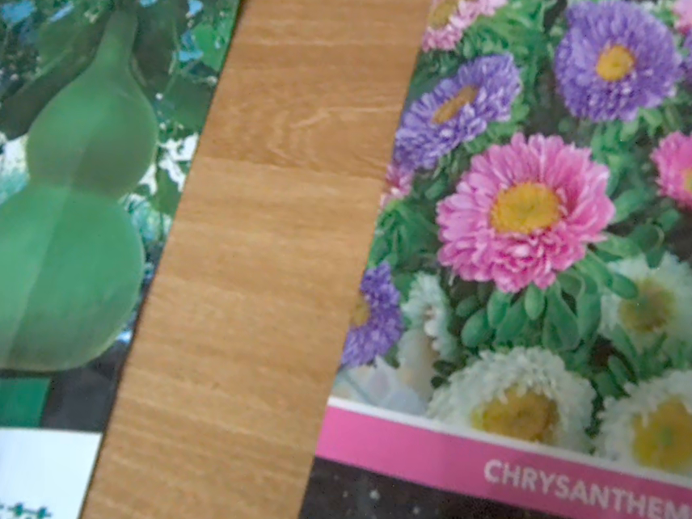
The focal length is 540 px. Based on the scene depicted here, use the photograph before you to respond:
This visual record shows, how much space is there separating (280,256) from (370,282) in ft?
0.073

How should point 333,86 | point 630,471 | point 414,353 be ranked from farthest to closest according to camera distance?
point 333,86 > point 414,353 > point 630,471

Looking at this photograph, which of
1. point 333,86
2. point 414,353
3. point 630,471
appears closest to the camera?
point 630,471

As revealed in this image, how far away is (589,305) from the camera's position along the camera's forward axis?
10.3 cm

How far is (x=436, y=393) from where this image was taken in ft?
0.362

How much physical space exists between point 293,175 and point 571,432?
0.083 m

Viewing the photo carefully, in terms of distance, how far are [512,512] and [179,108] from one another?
0.387 feet

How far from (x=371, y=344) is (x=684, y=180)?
0.245 feet

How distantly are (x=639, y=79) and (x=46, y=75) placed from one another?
0.149m

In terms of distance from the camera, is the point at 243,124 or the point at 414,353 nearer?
the point at 414,353

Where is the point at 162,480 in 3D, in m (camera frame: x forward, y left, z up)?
(0.127, 0.036, -0.043)

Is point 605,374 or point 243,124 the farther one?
point 243,124

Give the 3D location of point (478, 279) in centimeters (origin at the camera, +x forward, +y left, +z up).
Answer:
(11.3, -2.9, -0.4)

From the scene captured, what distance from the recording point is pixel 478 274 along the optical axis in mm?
113

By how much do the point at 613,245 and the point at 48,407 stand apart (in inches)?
4.93

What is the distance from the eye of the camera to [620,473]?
9.4cm

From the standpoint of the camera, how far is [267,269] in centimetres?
13.2

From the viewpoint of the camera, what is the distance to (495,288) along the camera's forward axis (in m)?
0.111

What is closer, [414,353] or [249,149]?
[414,353]

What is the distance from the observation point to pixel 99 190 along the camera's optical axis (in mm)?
149

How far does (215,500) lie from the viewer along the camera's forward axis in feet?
0.400

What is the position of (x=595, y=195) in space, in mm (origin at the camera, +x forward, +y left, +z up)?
(109, -54, 13)

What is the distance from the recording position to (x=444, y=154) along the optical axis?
12.4 centimetres
